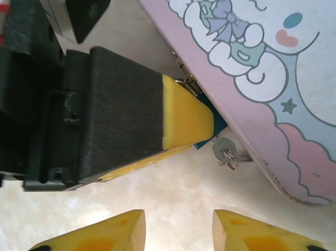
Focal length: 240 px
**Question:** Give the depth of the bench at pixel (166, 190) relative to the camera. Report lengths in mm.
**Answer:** 175 mm

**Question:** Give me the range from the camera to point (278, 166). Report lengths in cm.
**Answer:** 9.1 cm

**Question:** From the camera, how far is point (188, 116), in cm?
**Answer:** 11.1 cm

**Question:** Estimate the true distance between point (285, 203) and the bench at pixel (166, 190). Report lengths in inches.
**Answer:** 3.2 in

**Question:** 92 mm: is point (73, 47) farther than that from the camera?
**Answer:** yes

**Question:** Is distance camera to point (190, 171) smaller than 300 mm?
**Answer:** yes

